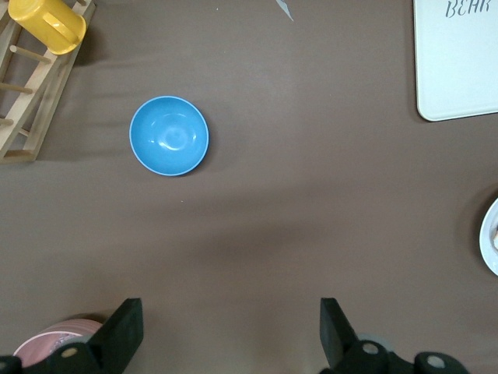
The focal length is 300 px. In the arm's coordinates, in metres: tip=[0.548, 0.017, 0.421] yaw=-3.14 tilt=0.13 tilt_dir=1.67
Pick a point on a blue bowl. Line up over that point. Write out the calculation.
Blue bowl: pixel (168, 128)
Going straight down, the gripper lands at: (243, 174)
Gap right in the picture ≈ -0.134 m
Gap up in the picture ≈ 0.090 m
Picture right, in the arm's axes = (cos(yaw), sin(yaw)) = (cos(-3.14), sin(-3.14)) = (-1.000, -0.002)
Picture up, in the arm's axes = (-sin(yaw), cos(yaw)) = (0.002, -1.000)
Move = gap right × picture right + gap up × picture up = -0.134 × (-1.000, -0.002) + 0.090 × (0.002, -1.000) = (0.134, -0.090) m
Target = tip + move = (0.548, 0.017) + (0.134, -0.090) = (0.682, -0.073) m
Length of the move = √(0.134² + (-0.090)²) = 0.161 m
Lined up to begin with (within 0.02 m)? 0.161 ≥ 0.02, so no
